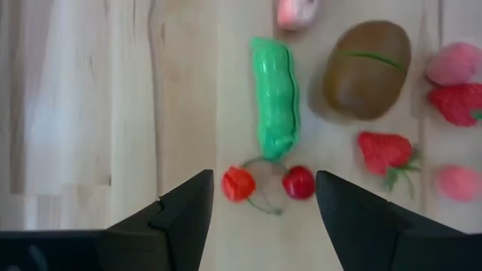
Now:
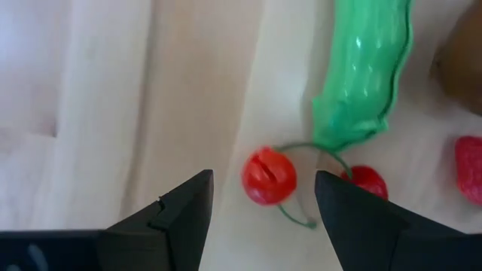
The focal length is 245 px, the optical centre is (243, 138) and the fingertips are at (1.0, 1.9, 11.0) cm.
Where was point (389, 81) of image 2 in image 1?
[291, 112]
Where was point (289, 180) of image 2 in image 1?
[249, 185]
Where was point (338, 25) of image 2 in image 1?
[258, 86]
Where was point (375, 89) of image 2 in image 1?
[283, 118]
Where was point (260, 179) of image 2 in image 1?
[230, 186]
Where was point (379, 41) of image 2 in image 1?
[278, 91]
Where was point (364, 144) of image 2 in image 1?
[291, 151]
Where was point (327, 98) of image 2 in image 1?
[261, 128]
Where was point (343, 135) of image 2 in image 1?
[273, 149]
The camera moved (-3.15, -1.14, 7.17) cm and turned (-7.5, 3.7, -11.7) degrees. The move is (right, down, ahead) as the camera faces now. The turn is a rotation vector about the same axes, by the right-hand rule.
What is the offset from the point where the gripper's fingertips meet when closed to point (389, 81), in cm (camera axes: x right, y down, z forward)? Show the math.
Match in image 1: (291, 112)
Lens distortion: small
Without the rotation = (291, 112) rotated by (7.5, -3.7, 11.7) degrees = (283, 88)
Disparity in x = 283 - 389 = -106 px
Pixels from centre = 283 - 243 = 40 px
Depth = (focal length × move right - pixels from centre × move ahead) / disparity = (245 × (-3.15) - 40 × 7.17) / (-106) = (-771.75 - 286.8) / (-106) = -1058.55 / (-106) = 10.0 cm
Right of the camera = (x - centre x) × depth / focal length = (389 - 243) × 10.0 / 245 = 6.0 cm
Down from the camera = (y - centre y) × depth / focal length = (81 - 138) × 10.0 / 245 = -2.3 cm
Offset = (right, down, depth) - fingertips = (6.0, -2.3, 10.0) - (1.0, 1.9, 11.0) = (5.0, -4.2, -1.0) cm
If I closed now, would that point be between the fingertips? no
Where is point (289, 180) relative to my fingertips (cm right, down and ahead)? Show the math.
Match in image 1: (249, 185)
Lens distortion: small
Without the rotation = (249, 185) rotated by (7.5, -3.7, 11.7) degrees = (227, 151)
Disparity in x = 227 - 289 = -62 px
Pixels from centre = 227 - 243 = -16 px
Depth = (focal length × move right - pixels from centre × move ahead) / disparity = (245 × (-3.15) - (-16) × 7.17) / (-62) = (-771.75 - (-114.72)) / (-62) = -657.03 / (-62) = 10.6 cm
Right of the camera = (x - centre x) × depth / focal length = (289 - 243) × 10.6 / 245 = 2.0 cm
Down from the camera = (y - centre y) × depth / focal length = (180 - 138) × 10.6 / 245 = 1.8 cm
Offset = (right, down, depth) - fingertips = (2.0, 1.8, 10.6) - (1.0, 1.9, 11.0) = (1.0, -0.1, -0.4) cm
If I closed now, would that point be between the fingertips? yes
